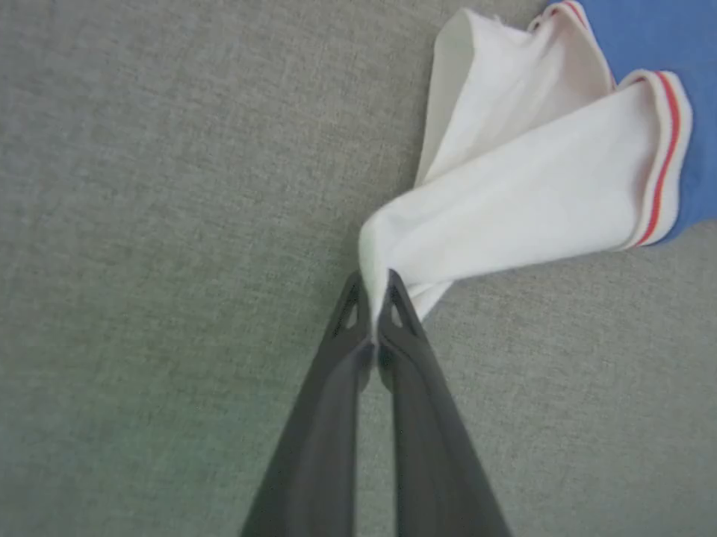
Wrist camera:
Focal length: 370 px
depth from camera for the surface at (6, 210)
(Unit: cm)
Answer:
roughly 8.7 centimetres
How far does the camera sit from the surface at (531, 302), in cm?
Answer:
roughly 14.0 centimetres
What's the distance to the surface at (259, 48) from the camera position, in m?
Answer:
roughly 0.109 metres
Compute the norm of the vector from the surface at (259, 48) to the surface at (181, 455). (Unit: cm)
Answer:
roughly 12.1 centimetres
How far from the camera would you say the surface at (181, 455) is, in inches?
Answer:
roughly 4.1 inches
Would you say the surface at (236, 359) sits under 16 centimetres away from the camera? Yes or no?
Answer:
yes
